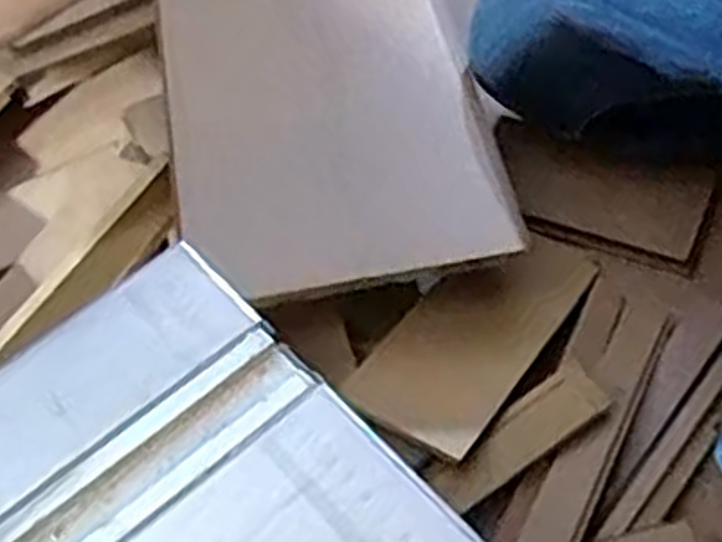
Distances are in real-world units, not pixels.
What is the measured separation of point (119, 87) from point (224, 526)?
61.5 centimetres

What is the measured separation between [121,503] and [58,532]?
0.89 inches

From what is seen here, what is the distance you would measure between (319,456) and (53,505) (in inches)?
3.65

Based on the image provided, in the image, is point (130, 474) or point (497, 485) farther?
point (497, 485)

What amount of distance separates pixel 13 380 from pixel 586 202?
48.4 centimetres

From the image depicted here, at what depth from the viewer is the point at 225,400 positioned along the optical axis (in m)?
0.380

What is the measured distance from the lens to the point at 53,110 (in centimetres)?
87.0

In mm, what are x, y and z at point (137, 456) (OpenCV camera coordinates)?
(-78, 65, 371)

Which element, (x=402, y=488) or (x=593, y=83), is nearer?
(x=402, y=488)

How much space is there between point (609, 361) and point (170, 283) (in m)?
0.340

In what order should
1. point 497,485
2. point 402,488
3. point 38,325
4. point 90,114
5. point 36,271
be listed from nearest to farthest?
point 402,488
point 497,485
point 38,325
point 36,271
point 90,114

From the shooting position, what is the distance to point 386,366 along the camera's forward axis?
624 mm

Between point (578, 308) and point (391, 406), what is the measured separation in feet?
0.527

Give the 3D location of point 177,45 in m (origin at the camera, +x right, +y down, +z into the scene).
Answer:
(-0.134, -0.165, 0.765)

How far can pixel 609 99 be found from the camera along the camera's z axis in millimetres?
716

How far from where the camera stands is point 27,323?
2.182 feet

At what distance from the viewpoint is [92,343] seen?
39.8cm

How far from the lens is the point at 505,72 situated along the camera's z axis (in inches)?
27.85

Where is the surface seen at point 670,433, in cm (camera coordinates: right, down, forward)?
(18.9, 9.9, 63.6)

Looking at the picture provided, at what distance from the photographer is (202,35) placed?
76.6cm

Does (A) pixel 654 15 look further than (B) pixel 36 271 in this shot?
No

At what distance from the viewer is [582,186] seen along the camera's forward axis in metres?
0.763

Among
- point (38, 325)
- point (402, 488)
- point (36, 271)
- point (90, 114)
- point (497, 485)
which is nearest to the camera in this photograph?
point (402, 488)
